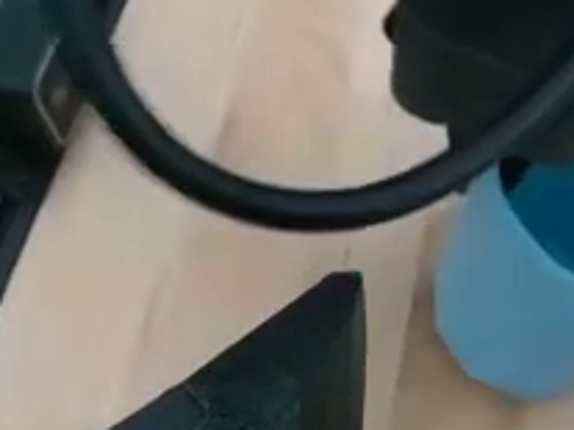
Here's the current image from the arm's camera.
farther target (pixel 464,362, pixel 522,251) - Pixel 464,362
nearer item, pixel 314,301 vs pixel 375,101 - Pixel 314,301
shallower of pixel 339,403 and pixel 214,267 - Pixel 339,403
